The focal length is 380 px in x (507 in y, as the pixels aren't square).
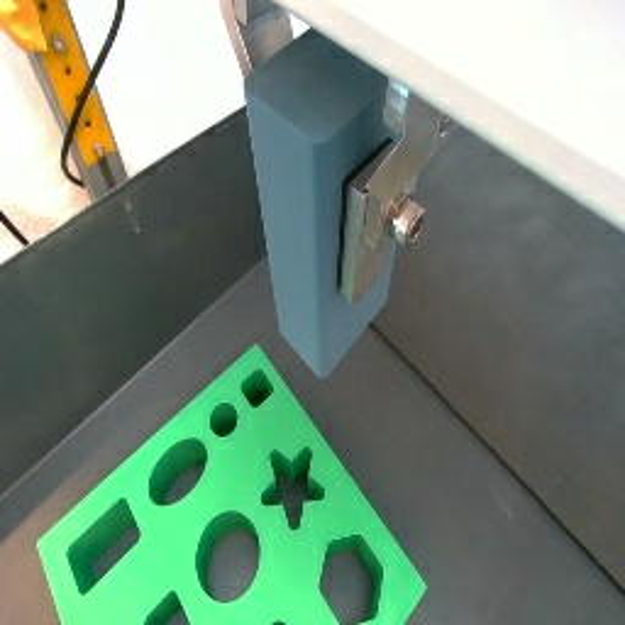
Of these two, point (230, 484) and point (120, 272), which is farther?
point (120, 272)

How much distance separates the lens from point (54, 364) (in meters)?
0.373

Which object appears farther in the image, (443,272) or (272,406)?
(443,272)

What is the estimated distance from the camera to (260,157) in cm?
12.0

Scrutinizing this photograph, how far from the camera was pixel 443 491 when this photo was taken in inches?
15.24

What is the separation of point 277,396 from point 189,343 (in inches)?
5.70

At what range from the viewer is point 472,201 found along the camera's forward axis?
405mm

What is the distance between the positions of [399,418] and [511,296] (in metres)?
0.151

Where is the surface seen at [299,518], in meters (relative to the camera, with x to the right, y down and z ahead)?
(-0.006, 0.150, 0.369)

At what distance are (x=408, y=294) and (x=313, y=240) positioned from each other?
0.345 meters

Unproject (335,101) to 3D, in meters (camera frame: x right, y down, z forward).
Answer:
(0.008, -0.043, 0.104)

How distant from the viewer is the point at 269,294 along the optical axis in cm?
49.5

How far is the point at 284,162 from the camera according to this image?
112 millimetres

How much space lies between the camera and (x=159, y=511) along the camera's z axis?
0.326m

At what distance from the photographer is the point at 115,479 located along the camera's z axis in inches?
13.27

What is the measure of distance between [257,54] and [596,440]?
401 mm

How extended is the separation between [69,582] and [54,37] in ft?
1.110

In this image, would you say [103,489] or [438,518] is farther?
[438,518]

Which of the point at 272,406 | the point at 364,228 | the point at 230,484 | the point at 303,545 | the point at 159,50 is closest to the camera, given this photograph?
the point at 364,228

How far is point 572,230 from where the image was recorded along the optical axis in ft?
1.176

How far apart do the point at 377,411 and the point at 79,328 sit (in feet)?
1.045

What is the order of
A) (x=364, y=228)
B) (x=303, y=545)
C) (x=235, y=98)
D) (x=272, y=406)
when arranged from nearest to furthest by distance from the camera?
(x=364, y=228)
(x=303, y=545)
(x=272, y=406)
(x=235, y=98)

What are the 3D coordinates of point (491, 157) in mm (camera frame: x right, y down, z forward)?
(194, -121, 394)
